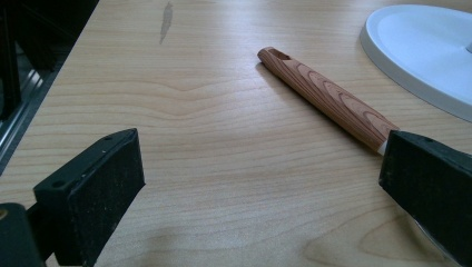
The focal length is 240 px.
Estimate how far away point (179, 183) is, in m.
0.127
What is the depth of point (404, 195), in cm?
8.4
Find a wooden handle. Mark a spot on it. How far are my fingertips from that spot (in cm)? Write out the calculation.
Where the fingertips would meet: at (257, 137), depth ≈ 11.2 cm
Wooden handle: at (357, 118), depth ≈ 14.5 cm
Ahead = object depth - fingertip depth = 14.5 - 11.2 = 3.3 cm
Right of the fingertips ≈ 6.4 cm
Down from the fingertips ≈ -1.1 cm
Total distance = √(ahead² + right² + down²) = √(3.3² + 6.4² + (-1.1)²) = 7.3 cm
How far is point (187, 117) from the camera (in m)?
0.158
